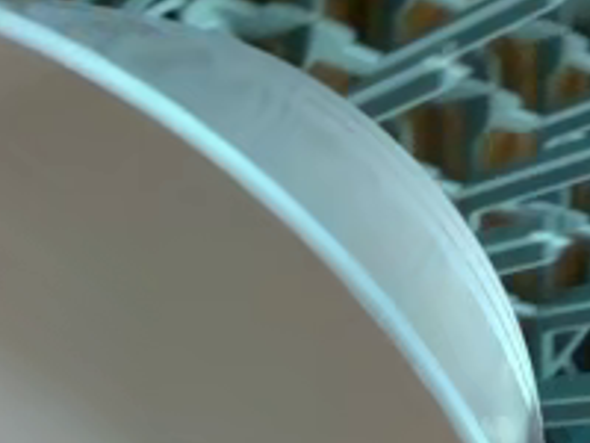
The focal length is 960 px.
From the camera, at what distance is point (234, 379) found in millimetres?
128

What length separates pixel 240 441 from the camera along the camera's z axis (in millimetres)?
133

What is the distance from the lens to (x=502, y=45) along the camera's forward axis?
0.361 metres

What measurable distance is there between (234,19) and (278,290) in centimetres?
19.4

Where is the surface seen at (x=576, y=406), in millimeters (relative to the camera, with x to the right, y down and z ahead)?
(81, 54, 270)

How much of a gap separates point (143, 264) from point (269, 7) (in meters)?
0.192

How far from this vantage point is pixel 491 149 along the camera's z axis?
13.66 inches

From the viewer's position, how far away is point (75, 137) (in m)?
0.112

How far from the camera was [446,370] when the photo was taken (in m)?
0.076

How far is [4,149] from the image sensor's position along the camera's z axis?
0.116 metres

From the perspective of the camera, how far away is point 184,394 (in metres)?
0.132

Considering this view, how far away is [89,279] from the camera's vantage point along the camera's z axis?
0.417ft

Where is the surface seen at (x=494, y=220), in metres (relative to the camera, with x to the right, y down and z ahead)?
(0.072, 0.000, 0.340)

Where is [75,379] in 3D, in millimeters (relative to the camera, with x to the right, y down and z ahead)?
(-28, 21, 137)
